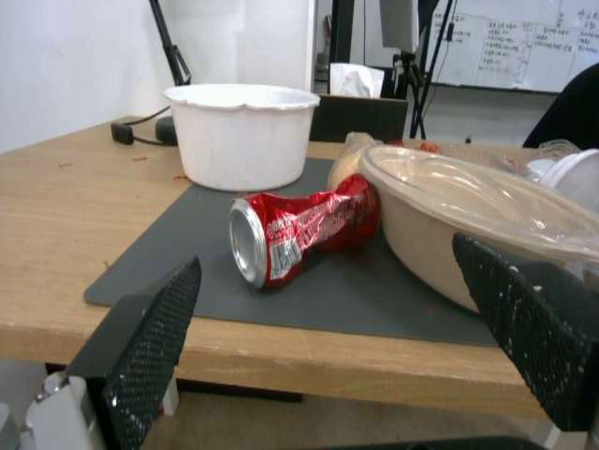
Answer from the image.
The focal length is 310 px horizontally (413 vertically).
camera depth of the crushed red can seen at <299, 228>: 25.0 centimetres
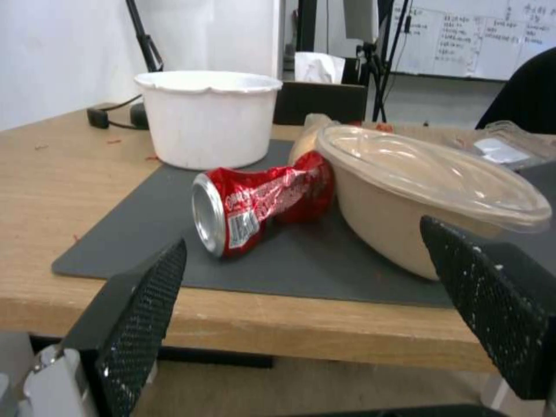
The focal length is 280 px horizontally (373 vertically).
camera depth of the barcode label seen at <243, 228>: 23.7 centimetres
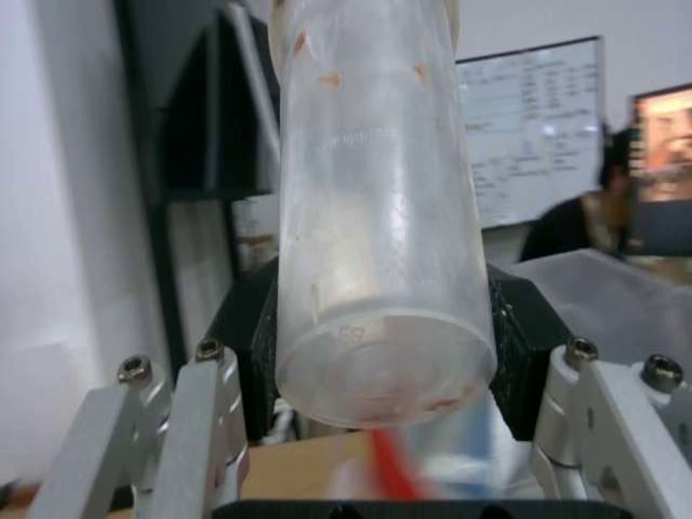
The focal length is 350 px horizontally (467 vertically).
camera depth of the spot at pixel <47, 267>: 67.7 centimetres
